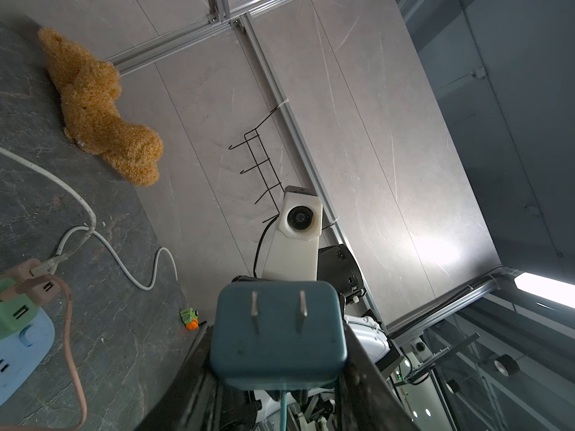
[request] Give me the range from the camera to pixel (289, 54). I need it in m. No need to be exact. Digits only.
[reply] 0.71
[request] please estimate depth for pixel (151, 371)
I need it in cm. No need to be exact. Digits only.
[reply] 43
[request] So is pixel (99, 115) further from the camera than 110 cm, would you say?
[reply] No
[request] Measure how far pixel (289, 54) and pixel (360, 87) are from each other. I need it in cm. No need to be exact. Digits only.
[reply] 23
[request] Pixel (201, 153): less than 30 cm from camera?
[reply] No
